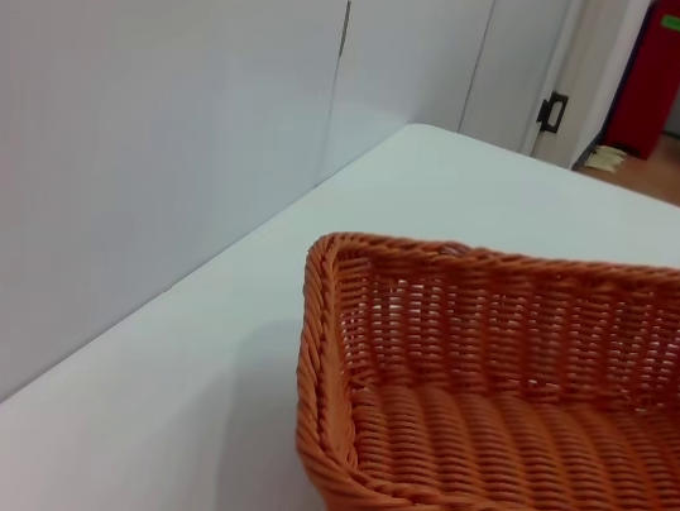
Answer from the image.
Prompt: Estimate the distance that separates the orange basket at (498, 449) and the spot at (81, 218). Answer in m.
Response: About 0.268 meters.

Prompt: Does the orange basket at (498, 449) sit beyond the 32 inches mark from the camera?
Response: No

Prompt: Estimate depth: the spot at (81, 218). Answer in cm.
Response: The depth is 42.4 centimeters.

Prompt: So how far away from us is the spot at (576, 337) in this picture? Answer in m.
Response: It's about 0.484 meters away.

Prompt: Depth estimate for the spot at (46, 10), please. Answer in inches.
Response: 13.7 inches from the camera.

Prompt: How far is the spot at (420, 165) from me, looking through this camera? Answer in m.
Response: Its depth is about 0.794 meters.

